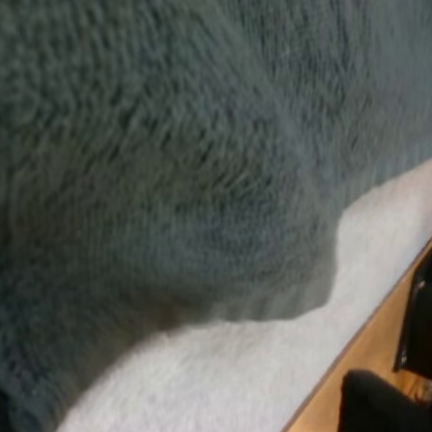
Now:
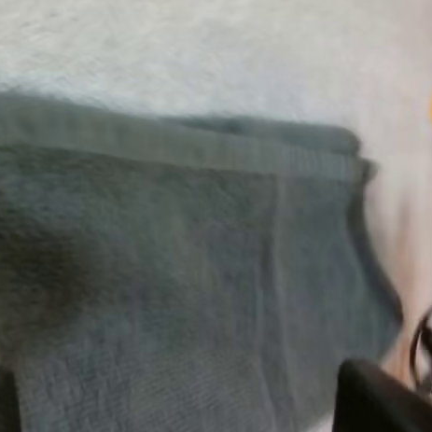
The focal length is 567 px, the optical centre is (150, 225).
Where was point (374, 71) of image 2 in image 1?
out of view
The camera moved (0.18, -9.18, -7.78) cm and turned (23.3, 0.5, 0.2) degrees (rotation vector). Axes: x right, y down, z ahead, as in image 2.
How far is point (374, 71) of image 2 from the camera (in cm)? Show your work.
Same point in image 1: out of view, so can't triangulate
Estimated depth ~ 35.7 cm
